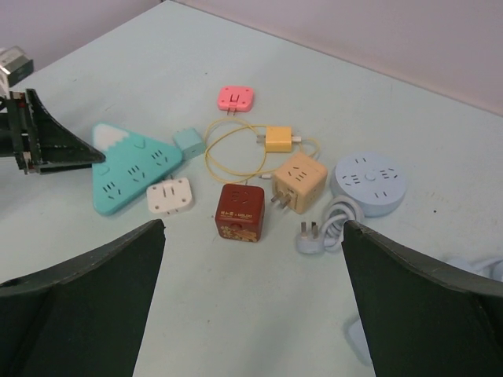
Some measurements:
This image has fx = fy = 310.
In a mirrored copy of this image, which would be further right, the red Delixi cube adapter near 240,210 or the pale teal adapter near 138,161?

The pale teal adapter

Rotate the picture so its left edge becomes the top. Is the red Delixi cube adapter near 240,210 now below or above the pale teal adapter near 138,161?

Below

